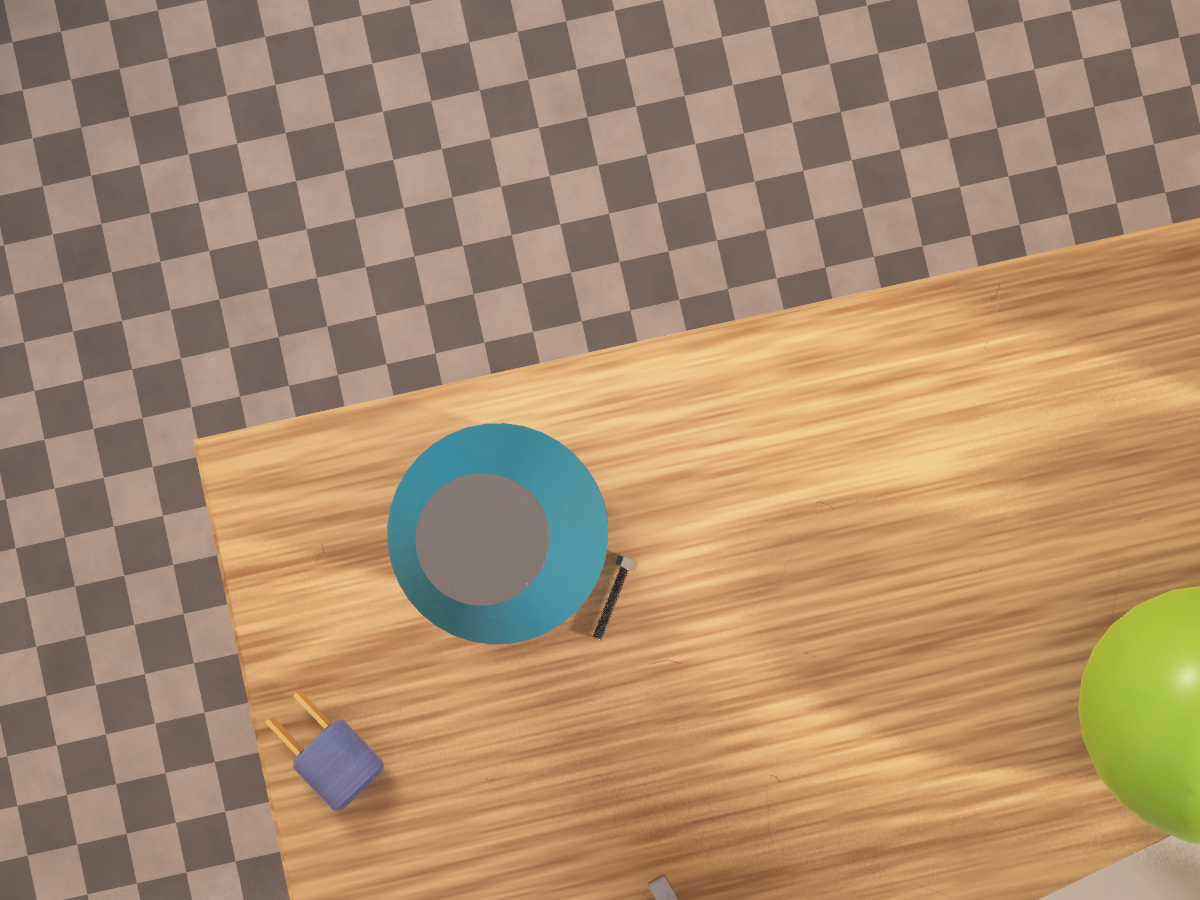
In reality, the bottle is 0.06 m wide.
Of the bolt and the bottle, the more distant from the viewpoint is the bolt.
